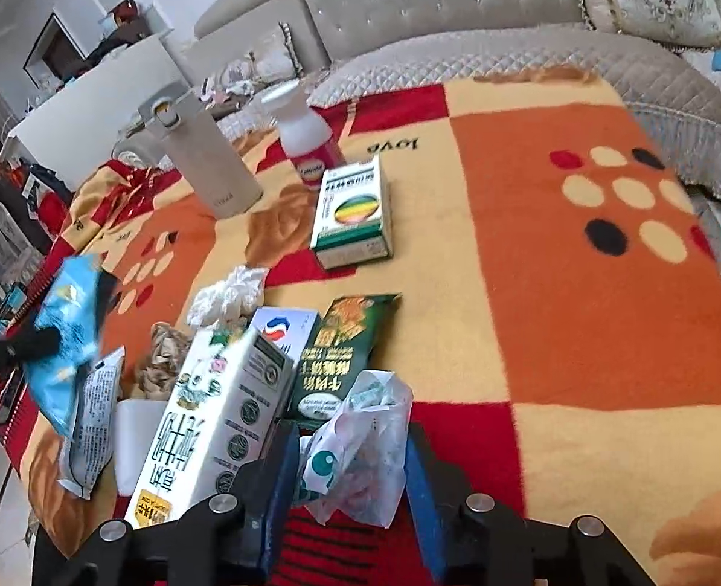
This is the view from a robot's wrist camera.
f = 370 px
Which has the lower depth value, the milk carton at 211,416 or the white flask at 206,163?
1) the white flask
2) the milk carton
Answer:
2
Give the depth of the pink-labelled bottle at 303,139 relative to the camera.
1) 59.1 centimeters
2) 32.6 centimeters
Answer:
2
97 centimeters: is point 108,258 farther than that from the camera?
1) Yes
2) No
Answer:
2
I'd like the distance from the camera to the green snack bag at 339,356.
1) 39.2 centimeters
2) 18.5 centimeters
Answer:
2
Depth check: which is nearer the camera, the crumpled white plastic wrapper at 360,447 or the medicine box at 353,211?
1) the medicine box
2) the crumpled white plastic wrapper
Answer:
2
Measure the green snack bag at 339,356 to the milk carton at 211,416, straight line.
1) 7.1 centimeters
2) 3.7 centimeters
Answer:
1
How far apart are the medicine box at 353,211 and the crumpled white plastic wrapper at 360,447 in real space, point to point?
1) 70.2 centimeters
2) 36.4 centimeters
3) 9.8 centimeters
4) 18.9 centimeters
Answer:
4
How far is the white flask at 206,163 to the pink-labelled bottle at 303,139?
1) 5.7 centimeters
2) 11.2 centimeters
3) 22.0 centimeters
Answer:
2
